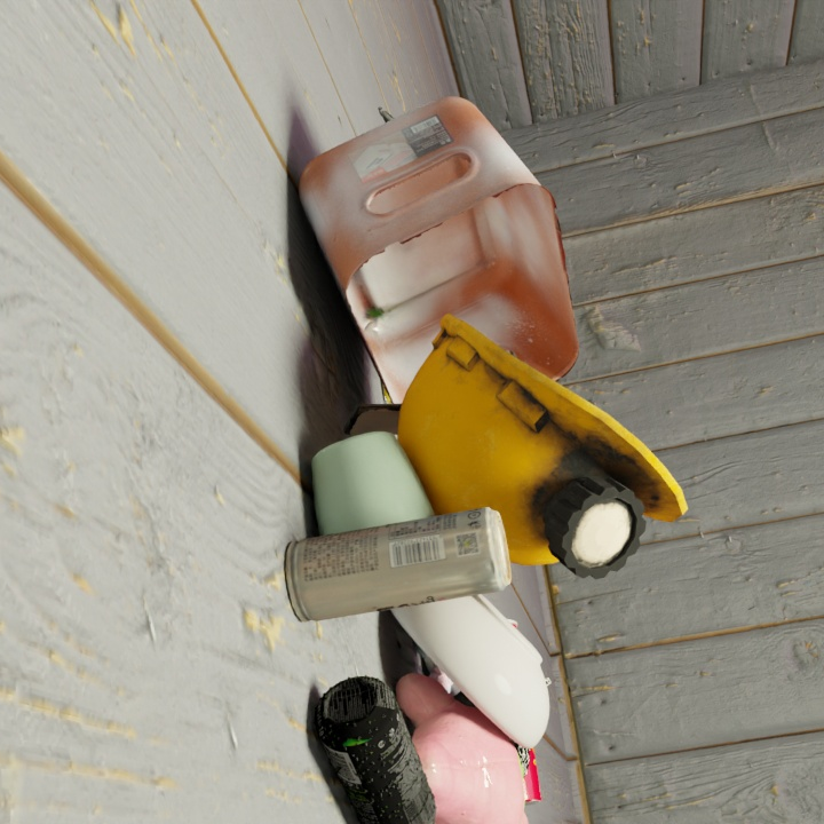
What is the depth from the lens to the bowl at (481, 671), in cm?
92.4
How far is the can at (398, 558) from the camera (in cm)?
66.6
